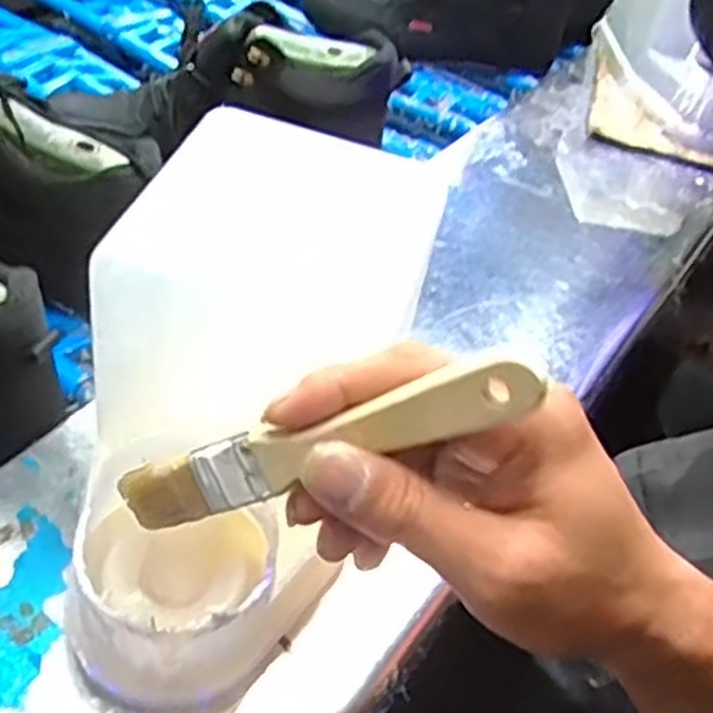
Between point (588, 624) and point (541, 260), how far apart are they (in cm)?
44.8

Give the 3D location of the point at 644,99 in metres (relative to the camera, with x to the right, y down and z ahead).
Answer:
(0.299, -0.264, 0.903)

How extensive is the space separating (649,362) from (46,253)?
0.566 metres

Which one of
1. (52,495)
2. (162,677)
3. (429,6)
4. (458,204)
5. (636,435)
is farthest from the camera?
(429,6)

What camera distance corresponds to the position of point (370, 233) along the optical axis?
43.0 centimetres

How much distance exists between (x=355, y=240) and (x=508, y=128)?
1.520 ft

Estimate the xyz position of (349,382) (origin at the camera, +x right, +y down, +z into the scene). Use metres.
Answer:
(-0.002, 0.009, 0.272)

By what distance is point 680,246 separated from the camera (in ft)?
2.410

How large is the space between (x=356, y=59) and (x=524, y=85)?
376 mm

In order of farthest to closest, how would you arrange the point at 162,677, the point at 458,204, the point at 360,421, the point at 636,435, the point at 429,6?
the point at 429,6, the point at 636,435, the point at 458,204, the point at 162,677, the point at 360,421

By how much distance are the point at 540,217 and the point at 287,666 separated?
18.68 inches

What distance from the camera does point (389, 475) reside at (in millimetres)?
261

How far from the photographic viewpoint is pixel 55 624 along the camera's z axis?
1.252 ft

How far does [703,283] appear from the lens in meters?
1.297

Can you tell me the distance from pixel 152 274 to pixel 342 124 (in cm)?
40.1

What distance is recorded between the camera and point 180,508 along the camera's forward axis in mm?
302

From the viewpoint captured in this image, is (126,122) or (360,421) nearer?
(360,421)

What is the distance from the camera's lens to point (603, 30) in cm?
102.4

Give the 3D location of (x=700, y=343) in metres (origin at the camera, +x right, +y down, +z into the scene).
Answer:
(0.547, -0.017, 1.345)

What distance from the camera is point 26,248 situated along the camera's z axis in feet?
1.803

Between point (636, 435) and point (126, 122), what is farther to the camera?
point (636, 435)

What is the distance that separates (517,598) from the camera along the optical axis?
25.5 cm
